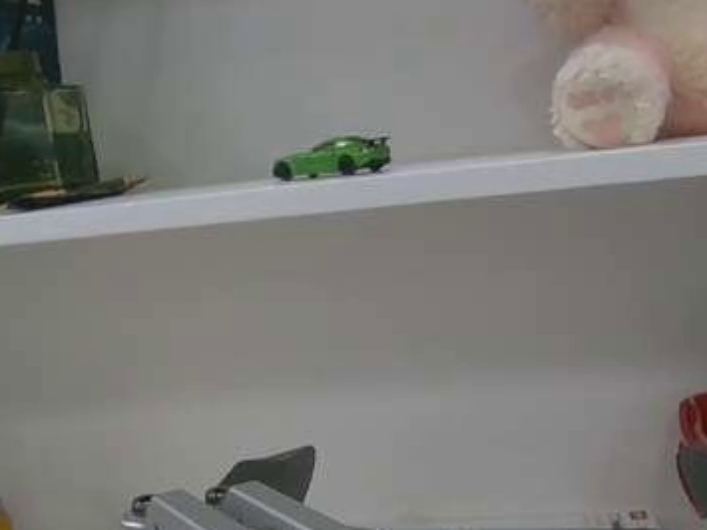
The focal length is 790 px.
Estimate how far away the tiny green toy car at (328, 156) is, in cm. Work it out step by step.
Physical size ≈ 7.9 cm
Opposite edges: (274, 163), (389, 150)
Size in pixels = √((389 − 274)² + (163 − 150)²) = 116 px
Distance from the camera = focal length × physical size / size in pixels = 790 × 7.9 / 116 = 53.8 cm
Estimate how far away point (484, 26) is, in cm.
66.2
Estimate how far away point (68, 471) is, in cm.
79.2
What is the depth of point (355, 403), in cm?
74.2
